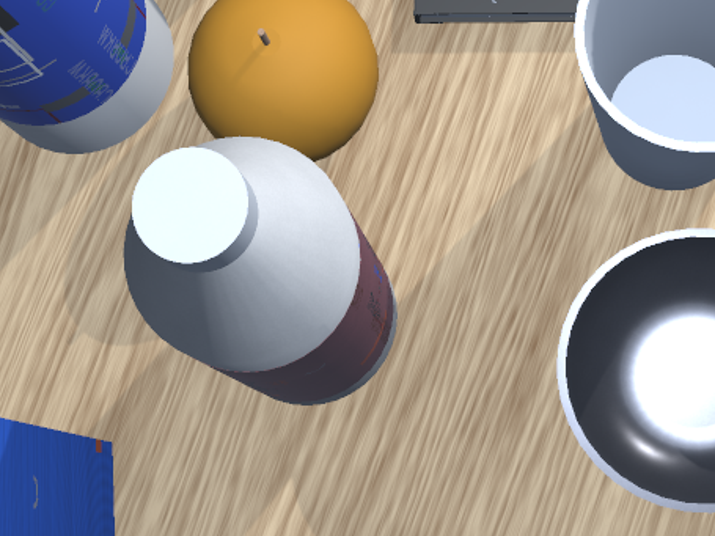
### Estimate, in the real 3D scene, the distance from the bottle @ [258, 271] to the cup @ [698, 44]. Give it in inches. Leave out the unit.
8.8

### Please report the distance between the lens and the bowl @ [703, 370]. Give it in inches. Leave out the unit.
20.2

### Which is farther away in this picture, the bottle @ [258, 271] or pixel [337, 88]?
pixel [337, 88]

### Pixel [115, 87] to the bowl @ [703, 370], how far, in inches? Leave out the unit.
9.3

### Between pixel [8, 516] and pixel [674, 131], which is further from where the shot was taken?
pixel [674, 131]

